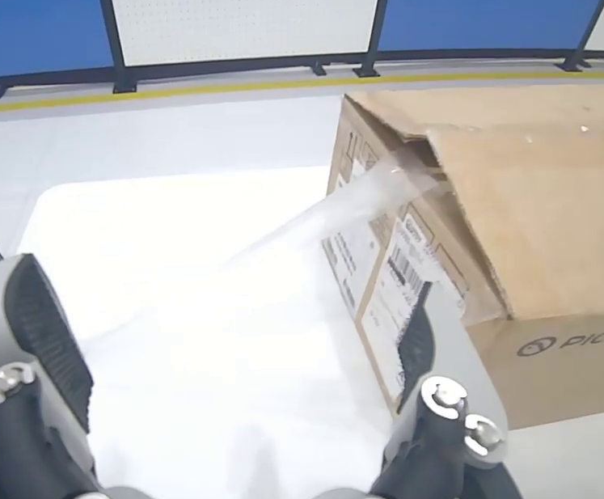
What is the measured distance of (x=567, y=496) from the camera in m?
0.29

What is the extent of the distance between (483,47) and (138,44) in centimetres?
211.8

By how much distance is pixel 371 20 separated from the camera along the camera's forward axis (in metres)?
2.37

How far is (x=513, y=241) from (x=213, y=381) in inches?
9.18

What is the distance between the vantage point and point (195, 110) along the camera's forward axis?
2022 mm

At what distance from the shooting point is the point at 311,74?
2481 millimetres

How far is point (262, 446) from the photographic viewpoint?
28.2 centimetres

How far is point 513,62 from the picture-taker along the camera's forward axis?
2794 millimetres

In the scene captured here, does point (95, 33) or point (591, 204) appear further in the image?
point (95, 33)

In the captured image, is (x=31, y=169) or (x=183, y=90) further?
(x=183, y=90)

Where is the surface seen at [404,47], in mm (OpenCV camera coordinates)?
(617, -1236, 2529)

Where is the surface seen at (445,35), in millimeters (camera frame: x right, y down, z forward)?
(866, -1301, 2547)

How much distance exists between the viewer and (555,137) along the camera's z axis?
26.4cm

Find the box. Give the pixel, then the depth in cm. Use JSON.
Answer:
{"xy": [579, 222], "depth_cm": 22.8}

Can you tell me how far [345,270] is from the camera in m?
0.38

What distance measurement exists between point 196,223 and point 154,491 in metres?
0.29

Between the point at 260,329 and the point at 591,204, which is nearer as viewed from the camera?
the point at 591,204

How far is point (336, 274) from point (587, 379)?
0.21 metres
